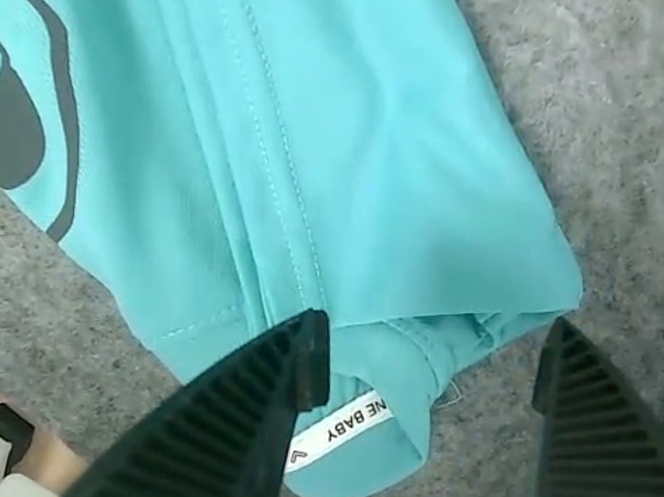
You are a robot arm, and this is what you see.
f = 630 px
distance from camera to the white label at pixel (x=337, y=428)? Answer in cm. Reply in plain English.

Looks like 20.1 cm.

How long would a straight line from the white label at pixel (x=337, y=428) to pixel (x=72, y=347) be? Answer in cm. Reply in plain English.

Somewhere around 8.7 cm.

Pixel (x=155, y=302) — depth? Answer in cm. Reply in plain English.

Its depth is about 19.1 cm.

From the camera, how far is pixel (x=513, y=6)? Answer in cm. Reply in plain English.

Roughly 17.4 cm from the viewpoint.

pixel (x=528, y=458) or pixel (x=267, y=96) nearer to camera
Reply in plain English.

Pretty sure it's pixel (x=267, y=96).

